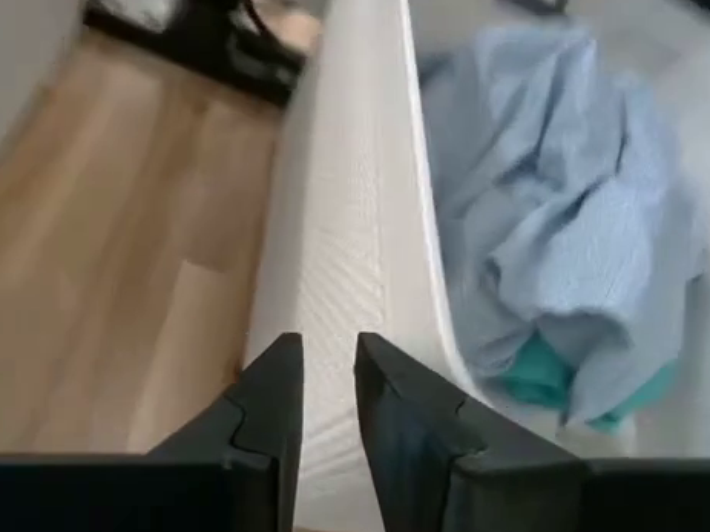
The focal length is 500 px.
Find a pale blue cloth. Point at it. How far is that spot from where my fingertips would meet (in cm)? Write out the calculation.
Where the fingertips would meet: pixel (334, 357), depth ≈ 11.0 cm
Pale blue cloth: pixel (562, 192), depth ≈ 28.1 cm
Forward = object depth - fingertip depth = 28.1 - 11.0 = 17.1 cm
Right of the fingertips ≈ 14.6 cm
Down from the fingertips ≈ -6.4 cm
Distance = sqrt(forward^2 + right^2 + down^2) = sqrt(17.1^2 + 14.6^2 + (-6.4)^2) = 23.4 cm
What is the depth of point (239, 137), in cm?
43.2
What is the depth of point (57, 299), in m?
0.297
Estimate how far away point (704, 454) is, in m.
0.295
